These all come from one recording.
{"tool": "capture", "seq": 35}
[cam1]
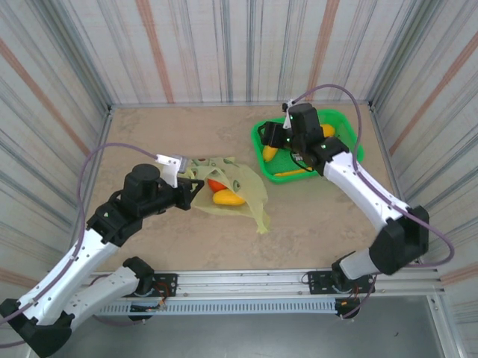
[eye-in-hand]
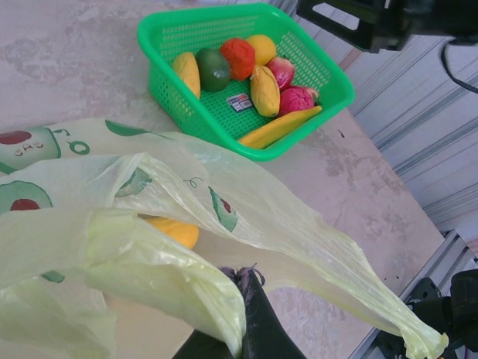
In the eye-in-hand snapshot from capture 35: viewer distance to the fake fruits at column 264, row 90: 54.1cm.
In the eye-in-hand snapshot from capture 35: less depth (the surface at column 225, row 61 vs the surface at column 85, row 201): The surface at column 85, row 201.
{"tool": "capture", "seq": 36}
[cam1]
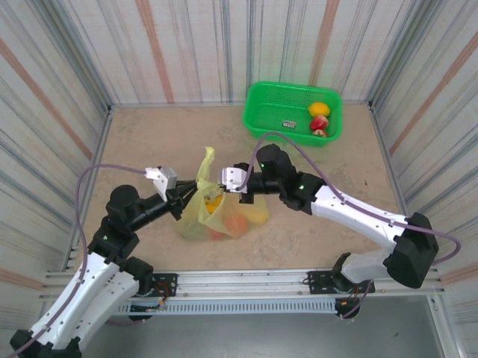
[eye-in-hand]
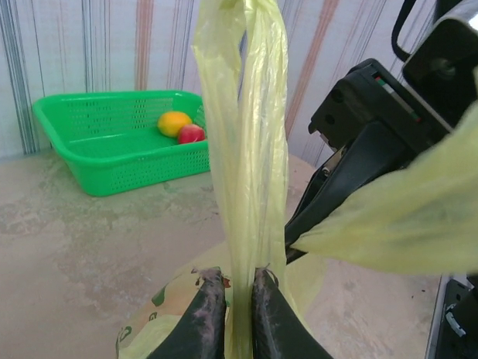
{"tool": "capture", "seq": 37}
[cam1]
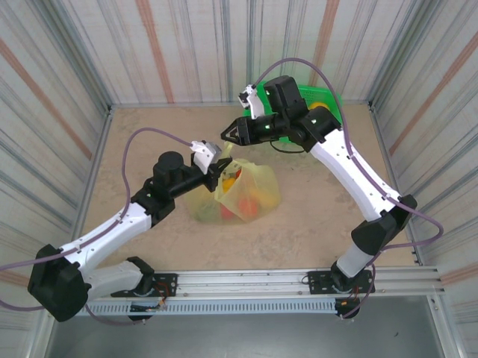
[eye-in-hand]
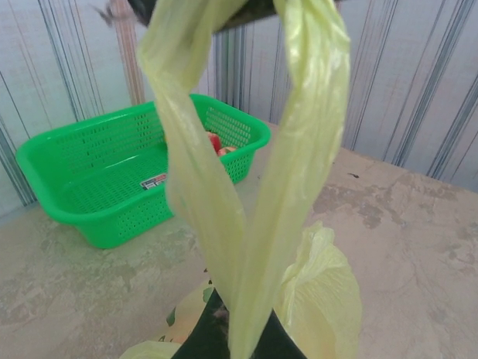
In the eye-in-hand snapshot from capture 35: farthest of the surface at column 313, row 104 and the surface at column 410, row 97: The surface at column 410, row 97.
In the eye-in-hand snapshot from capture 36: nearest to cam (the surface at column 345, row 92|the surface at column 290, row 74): The surface at column 345, row 92.
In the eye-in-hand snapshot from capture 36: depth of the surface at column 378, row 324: 43.4cm.
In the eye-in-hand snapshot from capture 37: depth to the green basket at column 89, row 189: 53.5cm.
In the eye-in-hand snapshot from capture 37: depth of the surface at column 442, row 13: 53.1cm.
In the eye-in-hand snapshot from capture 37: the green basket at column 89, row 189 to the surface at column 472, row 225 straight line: 66.0cm.
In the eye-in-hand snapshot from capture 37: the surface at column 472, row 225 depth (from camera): 50.1cm.
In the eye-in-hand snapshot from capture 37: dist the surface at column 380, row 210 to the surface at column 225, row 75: 53.9cm.
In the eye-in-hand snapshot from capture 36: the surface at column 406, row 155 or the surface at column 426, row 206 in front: The surface at column 426, row 206.
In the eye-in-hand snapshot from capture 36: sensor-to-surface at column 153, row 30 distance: 69.3cm.
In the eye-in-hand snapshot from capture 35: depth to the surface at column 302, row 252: 24.8cm.
